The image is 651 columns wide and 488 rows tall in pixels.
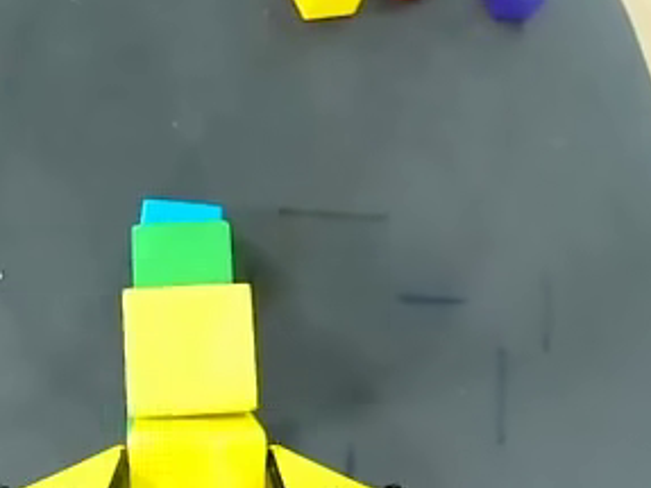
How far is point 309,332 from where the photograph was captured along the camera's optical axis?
0.203m

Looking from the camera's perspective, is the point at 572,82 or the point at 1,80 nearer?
the point at 1,80

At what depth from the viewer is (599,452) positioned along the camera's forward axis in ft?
0.788

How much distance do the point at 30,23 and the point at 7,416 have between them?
7.67 inches

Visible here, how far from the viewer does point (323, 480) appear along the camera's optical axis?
8.8 cm

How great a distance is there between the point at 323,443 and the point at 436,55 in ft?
0.697

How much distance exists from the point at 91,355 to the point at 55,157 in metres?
0.090

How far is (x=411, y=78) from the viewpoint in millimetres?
247

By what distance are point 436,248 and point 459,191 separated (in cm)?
3.4

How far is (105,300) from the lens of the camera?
7.12 inches

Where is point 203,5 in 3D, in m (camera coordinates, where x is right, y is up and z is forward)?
(-0.057, 0.126, 0.223)

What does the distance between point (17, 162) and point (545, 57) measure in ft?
1.052

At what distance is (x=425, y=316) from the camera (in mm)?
220

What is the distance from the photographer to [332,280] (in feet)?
0.691

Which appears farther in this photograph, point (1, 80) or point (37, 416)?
point (1, 80)

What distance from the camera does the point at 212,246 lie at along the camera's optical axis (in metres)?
0.139

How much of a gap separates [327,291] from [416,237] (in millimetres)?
52

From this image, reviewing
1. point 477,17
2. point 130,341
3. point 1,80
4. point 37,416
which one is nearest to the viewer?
point 130,341

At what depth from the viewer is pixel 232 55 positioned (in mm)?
221

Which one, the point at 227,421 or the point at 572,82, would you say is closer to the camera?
the point at 227,421

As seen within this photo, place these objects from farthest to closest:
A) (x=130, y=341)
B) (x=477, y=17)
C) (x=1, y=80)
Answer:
(x=477, y=17) → (x=1, y=80) → (x=130, y=341)

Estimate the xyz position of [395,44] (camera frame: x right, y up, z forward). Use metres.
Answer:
(0.043, 0.110, 0.250)

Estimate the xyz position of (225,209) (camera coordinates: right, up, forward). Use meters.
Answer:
(-0.043, 0.015, 0.204)
